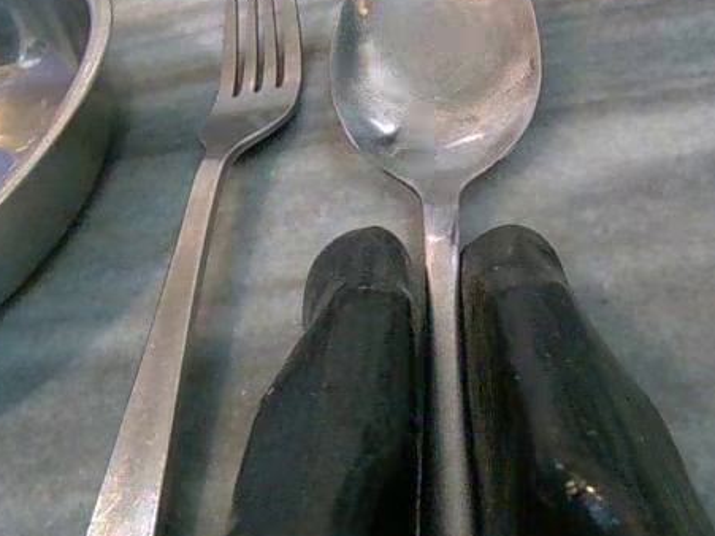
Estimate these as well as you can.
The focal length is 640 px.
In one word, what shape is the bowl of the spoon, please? Oval
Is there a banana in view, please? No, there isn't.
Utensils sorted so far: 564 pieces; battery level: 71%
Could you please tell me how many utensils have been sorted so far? 564 pieces
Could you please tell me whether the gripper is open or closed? The gripper is nearly closed, with its fingers on either side of a spoon's handle.
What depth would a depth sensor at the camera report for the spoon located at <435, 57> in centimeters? 12.2 centimetres
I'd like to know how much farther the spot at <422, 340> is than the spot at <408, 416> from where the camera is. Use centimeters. 2.9 centimetres
